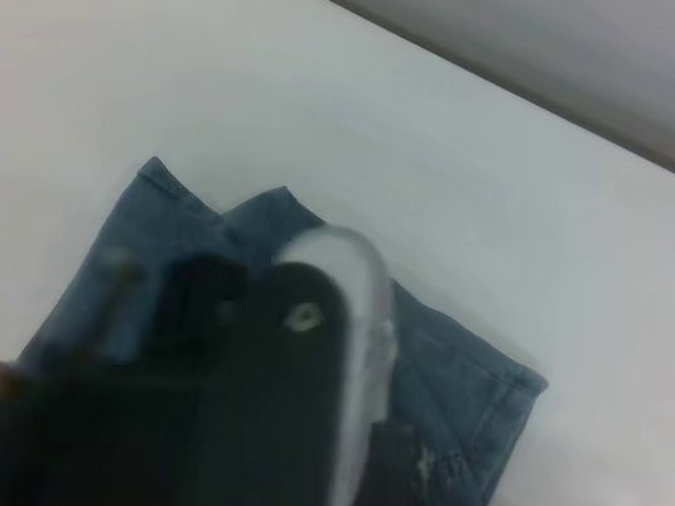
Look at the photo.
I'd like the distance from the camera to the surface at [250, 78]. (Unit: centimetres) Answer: 50.6
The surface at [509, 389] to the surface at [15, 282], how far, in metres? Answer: 0.300
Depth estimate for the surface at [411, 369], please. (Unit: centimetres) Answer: 45.1
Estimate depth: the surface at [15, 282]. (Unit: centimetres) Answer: 46.2
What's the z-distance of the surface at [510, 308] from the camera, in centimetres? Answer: 45.9
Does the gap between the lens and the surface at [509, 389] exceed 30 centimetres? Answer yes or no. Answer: Yes
